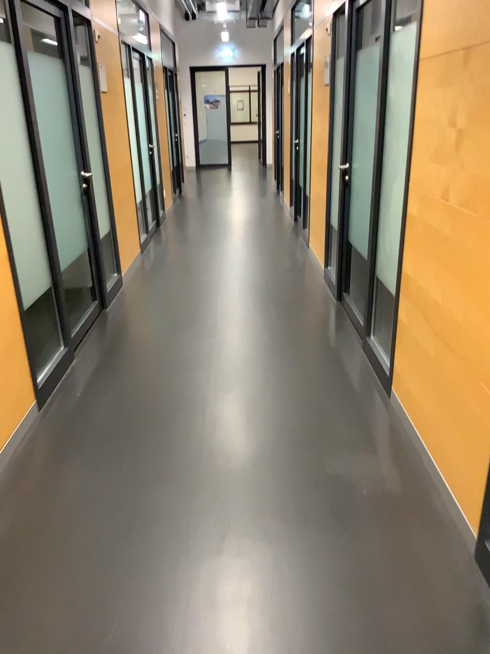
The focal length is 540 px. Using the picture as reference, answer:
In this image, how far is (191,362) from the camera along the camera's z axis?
3281 mm

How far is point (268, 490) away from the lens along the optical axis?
7.02ft

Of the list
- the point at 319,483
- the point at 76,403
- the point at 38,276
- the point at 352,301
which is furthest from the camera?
the point at 352,301

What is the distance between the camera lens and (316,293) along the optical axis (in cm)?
443

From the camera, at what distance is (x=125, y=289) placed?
464cm

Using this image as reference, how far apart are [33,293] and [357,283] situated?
6.30 ft

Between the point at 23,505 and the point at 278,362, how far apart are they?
5.33ft

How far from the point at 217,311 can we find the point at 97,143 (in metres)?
1.62

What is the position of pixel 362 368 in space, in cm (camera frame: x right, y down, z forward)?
(69, 28, 315)

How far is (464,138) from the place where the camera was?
1.78 m

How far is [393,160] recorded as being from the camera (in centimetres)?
263

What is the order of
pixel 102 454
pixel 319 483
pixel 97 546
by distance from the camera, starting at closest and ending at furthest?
pixel 97 546 < pixel 319 483 < pixel 102 454

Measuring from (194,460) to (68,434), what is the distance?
0.66 meters

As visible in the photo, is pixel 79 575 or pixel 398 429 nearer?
pixel 79 575

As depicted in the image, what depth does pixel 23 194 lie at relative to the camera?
259 cm

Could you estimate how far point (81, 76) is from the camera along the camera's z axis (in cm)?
406

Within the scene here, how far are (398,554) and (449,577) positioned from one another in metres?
0.17

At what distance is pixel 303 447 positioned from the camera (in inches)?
95.2

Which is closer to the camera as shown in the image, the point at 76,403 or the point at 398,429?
the point at 398,429

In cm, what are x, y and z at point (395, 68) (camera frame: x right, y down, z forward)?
(72, -119, 258)

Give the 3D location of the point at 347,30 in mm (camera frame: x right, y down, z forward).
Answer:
(642, -1797, 3377)

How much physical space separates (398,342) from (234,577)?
4.51 ft

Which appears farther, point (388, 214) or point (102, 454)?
point (388, 214)
